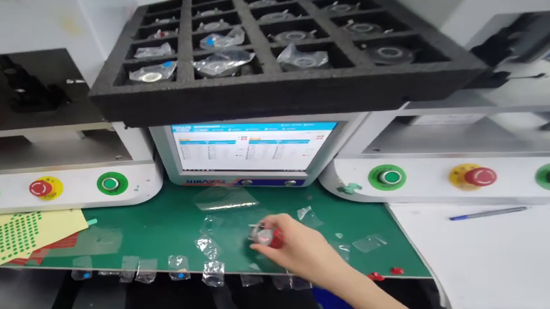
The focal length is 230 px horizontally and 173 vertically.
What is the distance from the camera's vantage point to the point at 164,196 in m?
0.414

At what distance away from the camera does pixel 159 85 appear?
0.184 metres

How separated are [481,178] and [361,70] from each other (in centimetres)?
38.4

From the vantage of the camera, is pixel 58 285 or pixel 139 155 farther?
pixel 58 285

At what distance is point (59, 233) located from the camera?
0.296 metres

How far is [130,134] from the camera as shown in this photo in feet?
1.015

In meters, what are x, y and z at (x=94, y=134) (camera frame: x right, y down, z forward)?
(-0.358, -0.063, 0.391)

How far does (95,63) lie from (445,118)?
1.857ft

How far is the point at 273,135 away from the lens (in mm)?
348

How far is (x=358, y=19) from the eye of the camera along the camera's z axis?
0.318 m

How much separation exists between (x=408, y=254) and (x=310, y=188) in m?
0.195

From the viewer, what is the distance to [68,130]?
1.200ft

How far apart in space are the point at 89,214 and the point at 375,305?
464mm

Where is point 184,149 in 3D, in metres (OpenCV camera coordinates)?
(-0.139, -0.014, 0.341)

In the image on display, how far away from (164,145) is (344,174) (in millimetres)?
316

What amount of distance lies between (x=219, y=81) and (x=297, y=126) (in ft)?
0.535

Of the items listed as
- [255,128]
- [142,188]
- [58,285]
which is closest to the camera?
[255,128]

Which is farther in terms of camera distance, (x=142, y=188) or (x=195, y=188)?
(x=195, y=188)

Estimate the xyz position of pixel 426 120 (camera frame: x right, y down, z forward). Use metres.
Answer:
(0.249, -0.072, 0.535)

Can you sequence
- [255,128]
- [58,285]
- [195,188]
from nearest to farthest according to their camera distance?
1. [255,128]
2. [195,188]
3. [58,285]

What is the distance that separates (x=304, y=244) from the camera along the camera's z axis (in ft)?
0.914

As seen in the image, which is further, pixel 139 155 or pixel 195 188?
pixel 195 188

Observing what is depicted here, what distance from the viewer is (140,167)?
36.7 cm
